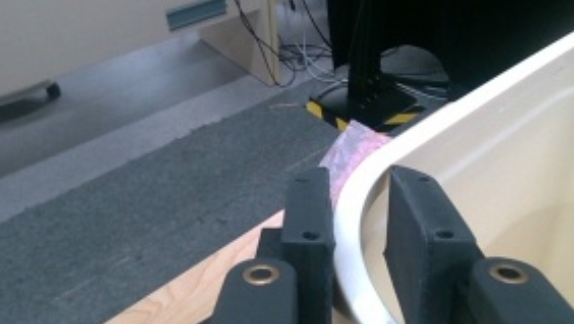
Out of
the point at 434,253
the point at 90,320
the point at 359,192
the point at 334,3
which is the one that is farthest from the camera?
the point at 334,3

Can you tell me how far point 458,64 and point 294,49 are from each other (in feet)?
2.604

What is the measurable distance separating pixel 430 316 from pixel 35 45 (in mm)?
1399

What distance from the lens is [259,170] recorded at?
4.726 ft

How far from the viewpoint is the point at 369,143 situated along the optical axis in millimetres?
560

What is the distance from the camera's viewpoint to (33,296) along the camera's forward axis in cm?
112.9

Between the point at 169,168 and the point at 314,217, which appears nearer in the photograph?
the point at 314,217

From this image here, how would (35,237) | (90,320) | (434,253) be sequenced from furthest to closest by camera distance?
(35,237) > (90,320) > (434,253)

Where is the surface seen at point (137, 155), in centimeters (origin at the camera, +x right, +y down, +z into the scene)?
(-50.3, -1.9, 152.6)

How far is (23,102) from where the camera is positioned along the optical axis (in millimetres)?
1796

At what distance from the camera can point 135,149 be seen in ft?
5.091

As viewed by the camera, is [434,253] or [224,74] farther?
[224,74]

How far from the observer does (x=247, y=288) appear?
67 mm

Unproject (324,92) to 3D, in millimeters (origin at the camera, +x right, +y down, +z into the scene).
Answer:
(151, -271, 1745)

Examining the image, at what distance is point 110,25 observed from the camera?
1.330 meters

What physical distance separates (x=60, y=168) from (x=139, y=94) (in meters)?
0.454

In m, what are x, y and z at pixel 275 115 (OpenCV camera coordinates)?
(-0.039, -0.174, 1.672)

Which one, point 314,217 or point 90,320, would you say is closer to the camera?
point 314,217

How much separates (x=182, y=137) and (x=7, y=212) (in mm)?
570

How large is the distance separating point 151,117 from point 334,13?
77.3 cm

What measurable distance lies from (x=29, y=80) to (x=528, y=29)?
1.415 m

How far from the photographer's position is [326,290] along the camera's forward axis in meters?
0.077

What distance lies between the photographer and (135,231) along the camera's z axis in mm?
1273
